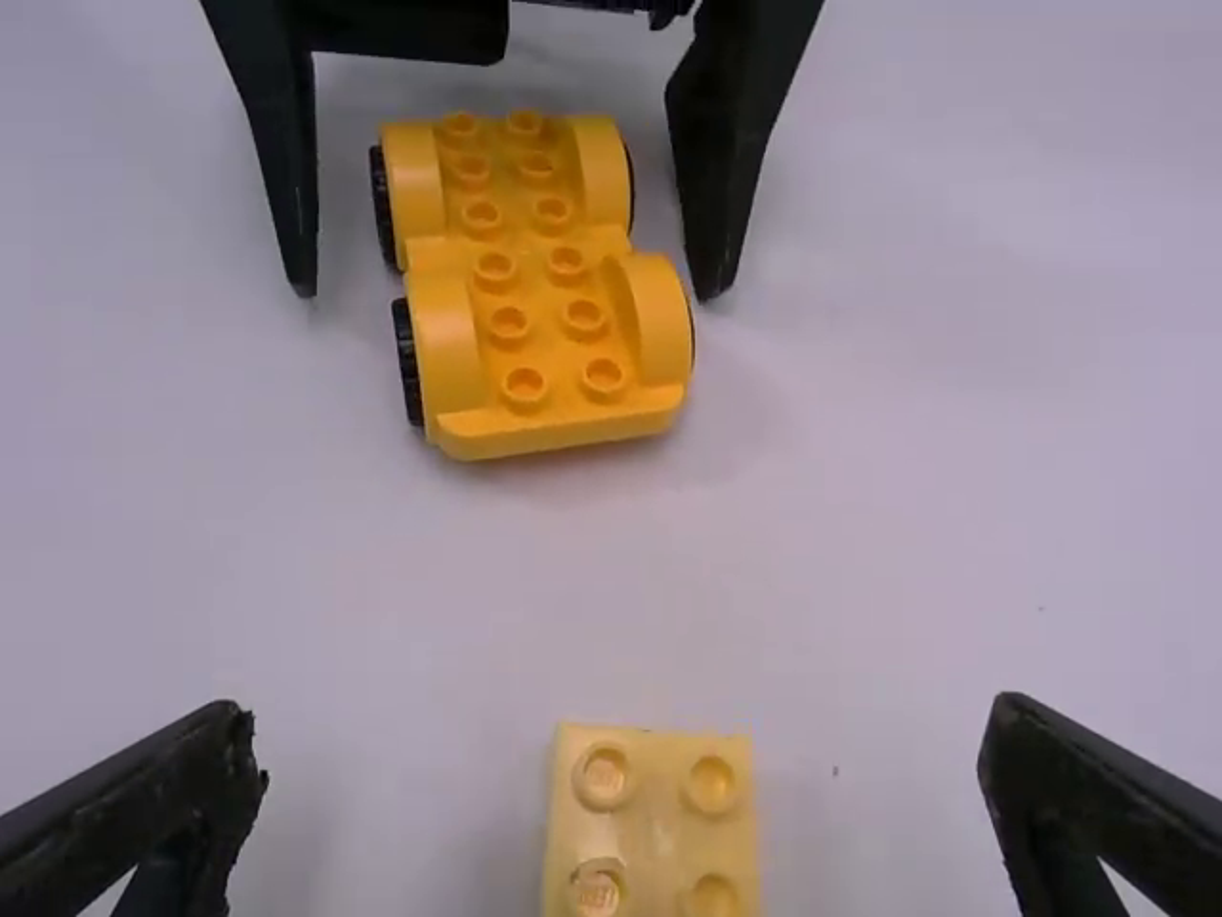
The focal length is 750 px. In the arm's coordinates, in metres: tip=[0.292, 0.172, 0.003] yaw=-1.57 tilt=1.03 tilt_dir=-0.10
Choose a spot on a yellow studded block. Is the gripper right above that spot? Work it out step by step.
Yellow studded block: pixel (652, 830)
Where the gripper would land: (595, 773)
Gap right in the picture: about 0.009 m
Gap up in the picture: about -0.007 m
Picture right, in the arm's axes = (cos(yaw), sin(yaw)) = (cos(-1.57), sin(-1.57)) = (0.001, -1.000)
Picture up, in the arm's axes = (-sin(yaw), cos(yaw)) = (1.000, 0.001)
Move = gap right * picture right + gap up * picture up = 0.009 * (0.001, -1.000) + (-0.007) * (1.000, 0.001) = (-0.007, -0.009) m
New position = tip + move = (0.292, 0.172) + (-0.007, -0.009) = (0.285, 0.163) m
Distance to move = sqrt((-0.007)^2 + (-0.009)^2) = 0.011 m
Lined up (within 0.02 m)? 0.011 < 0.02, so yes
